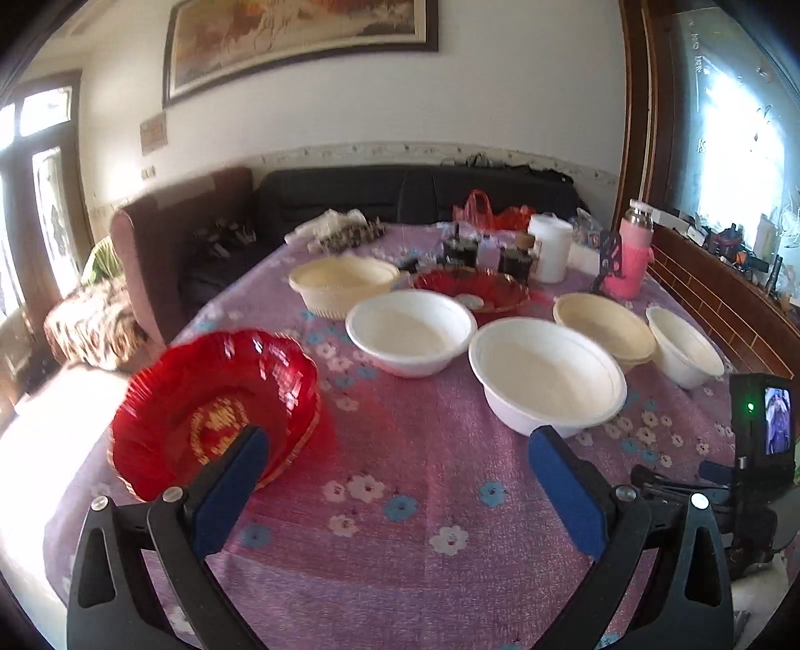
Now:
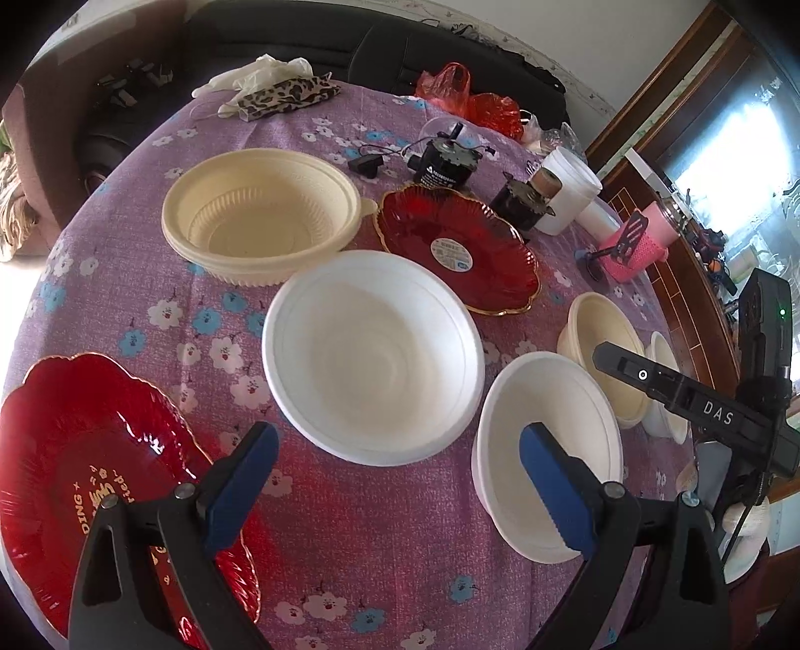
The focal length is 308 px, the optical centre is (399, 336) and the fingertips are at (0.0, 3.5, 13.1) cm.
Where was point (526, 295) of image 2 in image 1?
[516, 304]
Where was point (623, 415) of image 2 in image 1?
[621, 354]
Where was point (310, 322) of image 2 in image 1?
[374, 326]
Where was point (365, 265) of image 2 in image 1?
[404, 297]
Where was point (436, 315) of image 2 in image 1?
[448, 316]
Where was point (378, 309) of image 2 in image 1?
[417, 324]
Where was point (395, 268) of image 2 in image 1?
[421, 297]
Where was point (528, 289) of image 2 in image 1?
[517, 301]
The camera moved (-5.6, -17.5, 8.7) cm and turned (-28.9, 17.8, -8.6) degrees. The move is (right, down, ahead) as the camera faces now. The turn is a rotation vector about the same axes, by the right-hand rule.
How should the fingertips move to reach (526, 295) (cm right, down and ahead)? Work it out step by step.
In image 1: (516, 304)
Lens distortion: small
Corrected for the turn = (516, 304) rotated by (28.9, -17.8, 8.6) degrees = (442, 146)
Disparity in y = 146 − 295 = -149 px
Pixels from centre = 146 − 336 = -190 px
Depth = (focal length × move down − pixels from centre × move ahead) ÷ disparity = (308 × (-17.5) − (-190) × 8.7) ÷ (-149) = (-5390 − (-1653)) ÷ (-149) = -3737 ÷ (-149) = 25.1 cm
Right of the camera ≈ 11.1 cm
Down from the camera ≈ -3.6 cm
Offset = (right, down, depth) − fingertips = (11.1, -3.6, 25.1) − (0.0, 3.5, 13.1) = (11.1, -7.1, 12.0) cm
Between the fingers? no
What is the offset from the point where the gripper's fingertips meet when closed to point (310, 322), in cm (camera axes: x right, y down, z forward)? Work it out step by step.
In image 1: (374, 326)
Lens distortion: small
Corrected for the turn = (374, 326) rotated by (28.9, -17.8, 8.6) degrees = (272, 129)
Disparity in y = 129 − 322 = -193 px
Pixels from centre = 129 − 336 = -207 px
Depth = (focal length × move down − pixels from centre × move ahead) ÷ disparity = (308 × (-17.5) − (-207) × 8.7) ÷ (-193) = (-5390 − (-1800.9)) ÷ (-193) = -3589.1 ÷ (-193) = 18.6 cm
Right of the camera ≈ -5.6 cm
Down from the camera ≈ -0.9 cm
Offset = (right, down, depth) − fingertips = (-5.6, -0.9, 18.6) − (0.0, 3.5, 13.1) = (-5.6, -4.4, 5.5) cm
Between the fingers? no
